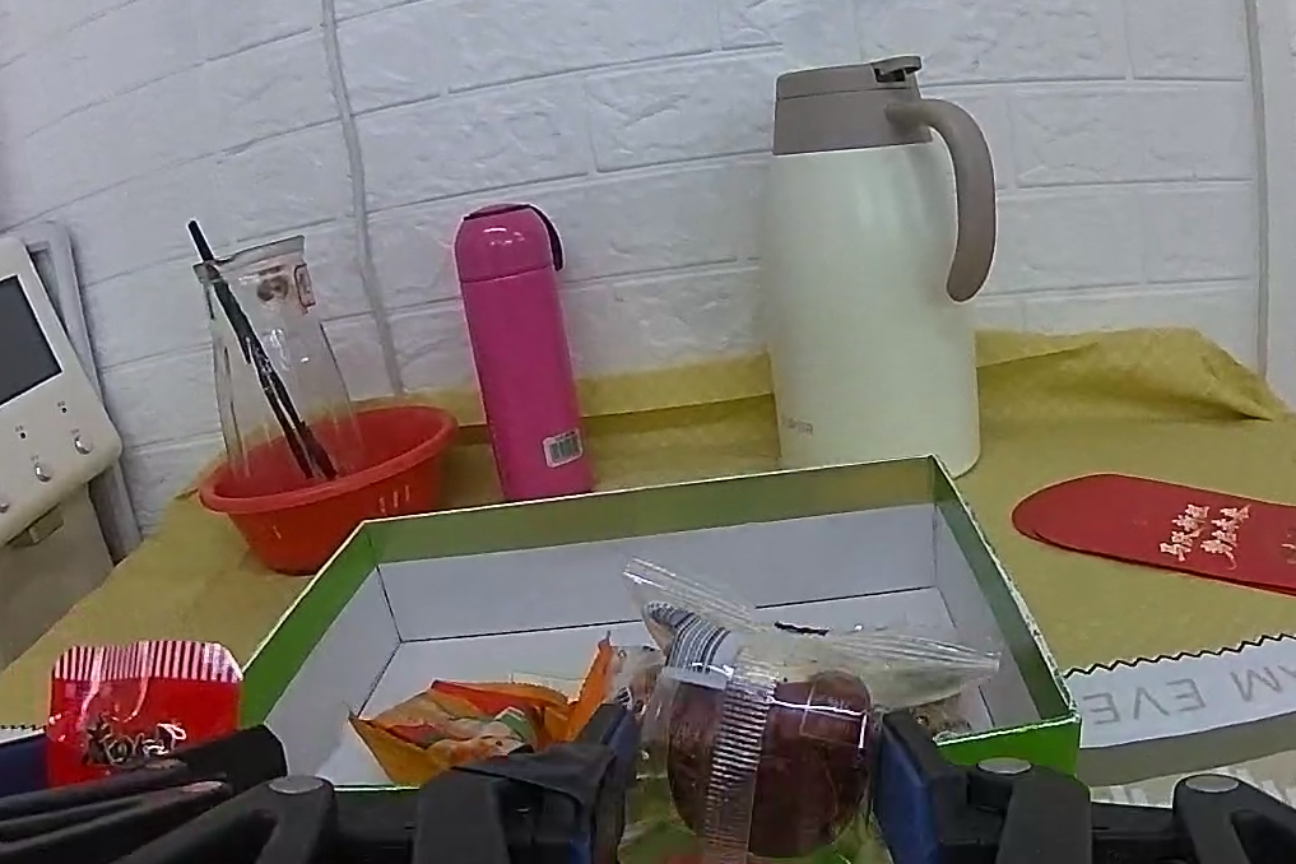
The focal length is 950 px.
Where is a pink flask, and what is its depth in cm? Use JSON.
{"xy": [521, 352], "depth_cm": 58.2}
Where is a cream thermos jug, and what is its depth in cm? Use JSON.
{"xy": [867, 274], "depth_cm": 52.8}
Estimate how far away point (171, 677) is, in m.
0.182
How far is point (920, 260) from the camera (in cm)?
52.6
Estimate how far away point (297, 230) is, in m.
0.634
